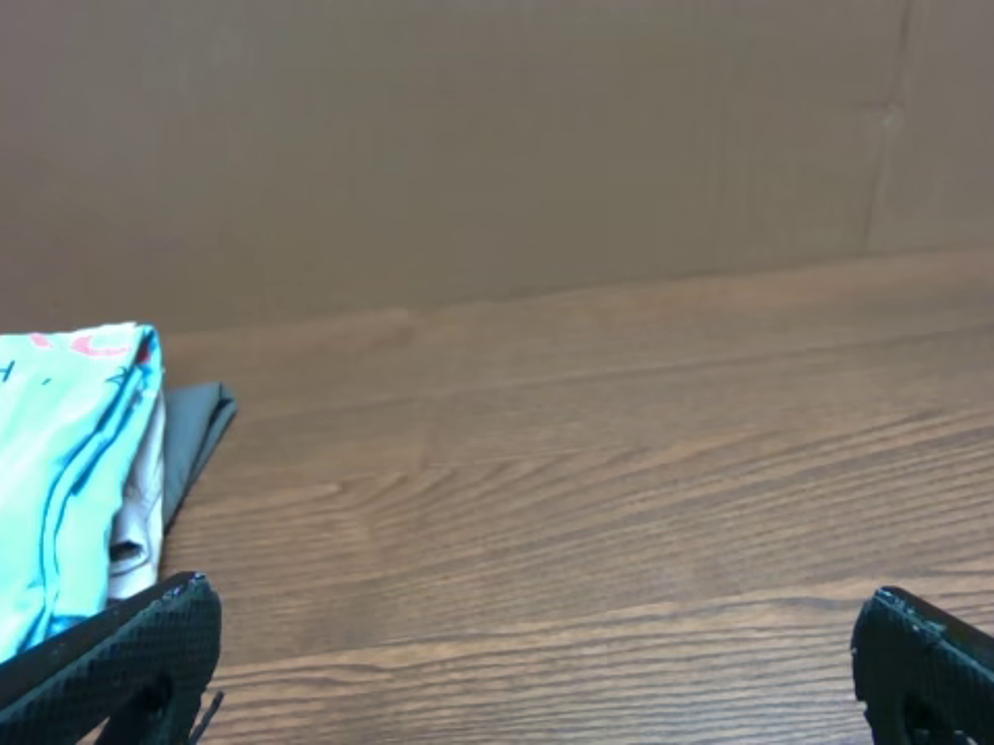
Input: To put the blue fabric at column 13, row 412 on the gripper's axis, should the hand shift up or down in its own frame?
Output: down
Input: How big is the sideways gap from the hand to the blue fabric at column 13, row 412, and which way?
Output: 26.0 centimeters left
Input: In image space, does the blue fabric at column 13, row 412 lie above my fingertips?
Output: yes
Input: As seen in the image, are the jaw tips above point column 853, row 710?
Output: yes
